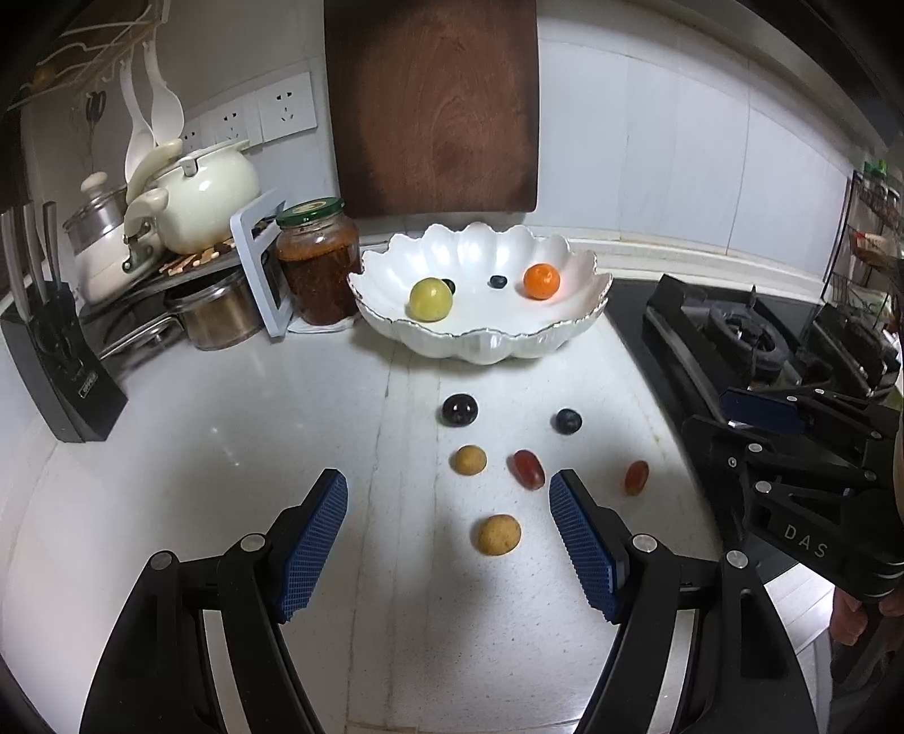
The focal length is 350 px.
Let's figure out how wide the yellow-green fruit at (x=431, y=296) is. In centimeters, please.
4.6
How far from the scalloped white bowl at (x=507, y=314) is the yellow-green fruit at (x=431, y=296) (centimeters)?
9.0
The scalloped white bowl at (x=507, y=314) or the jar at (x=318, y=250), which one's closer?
jar
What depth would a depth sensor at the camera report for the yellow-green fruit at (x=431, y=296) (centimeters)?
35.9
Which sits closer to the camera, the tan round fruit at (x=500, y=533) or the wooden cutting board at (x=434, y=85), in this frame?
tan round fruit
